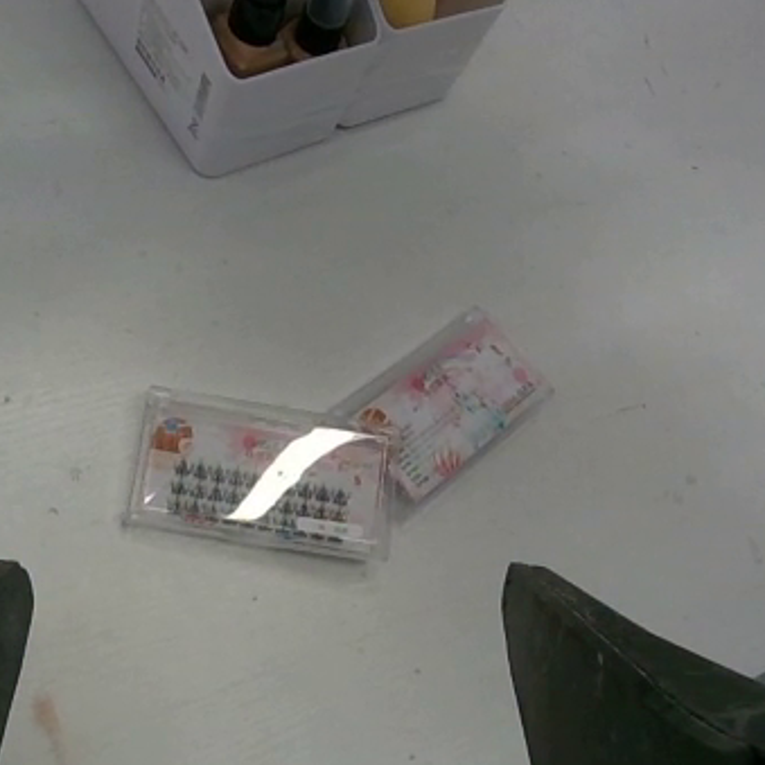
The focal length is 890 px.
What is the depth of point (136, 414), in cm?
40.5
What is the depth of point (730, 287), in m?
0.553
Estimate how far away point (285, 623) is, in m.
0.390
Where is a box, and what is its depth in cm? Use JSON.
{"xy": [154, 5], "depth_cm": 41.8}
